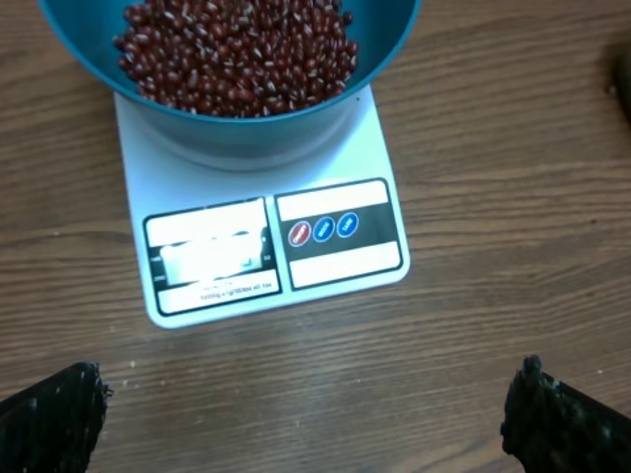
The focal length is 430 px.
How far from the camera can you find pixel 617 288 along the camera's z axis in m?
0.29

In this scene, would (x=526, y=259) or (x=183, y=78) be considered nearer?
(x=183, y=78)

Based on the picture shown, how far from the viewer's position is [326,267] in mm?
247

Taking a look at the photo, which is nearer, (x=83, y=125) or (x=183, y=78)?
(x=183, y=78)

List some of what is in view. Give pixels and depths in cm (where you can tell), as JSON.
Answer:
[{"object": "bowl", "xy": [232, 112]}, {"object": "scale", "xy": [272, 237], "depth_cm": 24.3}]

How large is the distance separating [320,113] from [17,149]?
19.5cm

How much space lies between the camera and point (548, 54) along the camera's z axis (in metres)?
0.32

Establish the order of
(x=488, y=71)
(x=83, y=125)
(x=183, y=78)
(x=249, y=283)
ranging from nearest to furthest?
1. (x=183, y=78)
2. (x=249, y=283)
3. (x=83, y=125)
4. (x=488, y=71)

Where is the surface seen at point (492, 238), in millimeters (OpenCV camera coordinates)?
(117, 1, 282)

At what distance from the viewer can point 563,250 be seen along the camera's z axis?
0.29m

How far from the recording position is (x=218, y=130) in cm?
17.7

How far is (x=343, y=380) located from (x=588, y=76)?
289 millimetres

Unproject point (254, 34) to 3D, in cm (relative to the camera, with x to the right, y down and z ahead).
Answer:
(-3.2, -10.6, 22.4)

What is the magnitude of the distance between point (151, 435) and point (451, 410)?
0.17m

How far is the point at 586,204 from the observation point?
0.30m

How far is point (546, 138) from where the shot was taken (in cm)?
30.5

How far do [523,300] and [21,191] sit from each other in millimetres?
316

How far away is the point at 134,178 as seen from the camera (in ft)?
0.78
